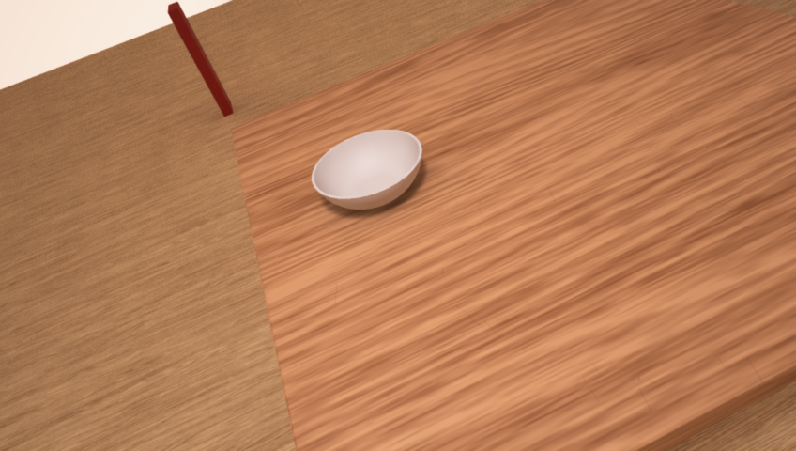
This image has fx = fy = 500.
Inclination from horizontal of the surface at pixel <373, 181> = 0°
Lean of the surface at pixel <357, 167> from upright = 47°
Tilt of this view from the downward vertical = 51°
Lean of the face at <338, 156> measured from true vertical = 23°
